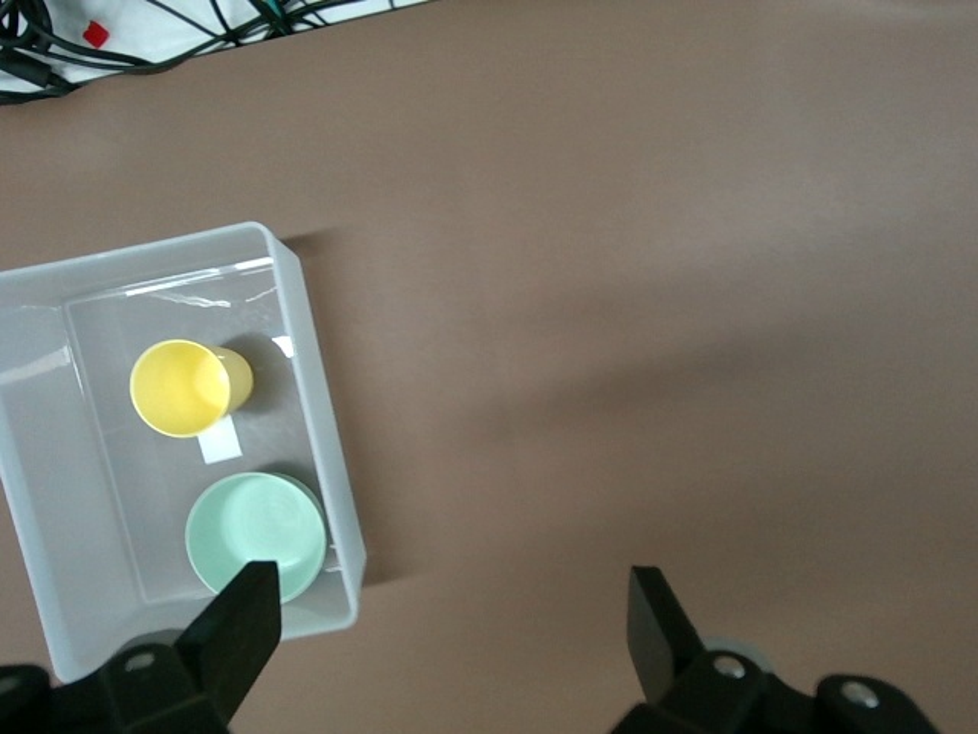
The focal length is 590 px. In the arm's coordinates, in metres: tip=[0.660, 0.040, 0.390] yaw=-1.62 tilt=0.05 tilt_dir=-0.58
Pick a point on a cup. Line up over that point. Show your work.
Cup: at (184, 387)
Going straight down, the gripper lands at: (473, 422)
Gap right in the picture ≈ -0.246 m
Gap up in the picture ≈ 0.041 m
Picture right, in the arm's axes = (cos(yaw), sin(yaw)) = (cos(-1.62), sin(-1.62)) = (-0.049, -0.999)
Picture up, in the arm's axes = (-sin(yaw), cos(yaw)) = (0.999, -0.049)
Move = gap right * picture right + gap up * picture up = -0.246 * (-0.049, -0.999) + 0.041 * (0.999, -0.049) = (0.053, 0.244) m
New position = tip + move = (0.660, 0.040) + (0.053, 0.244) = (0.713, 0.284) m
Distance to move = sqrt(0.053^2 + 0.244^2) = 0.250 m
Lined up already (within 0.02 m)? 0.250 >= 0.02, so no
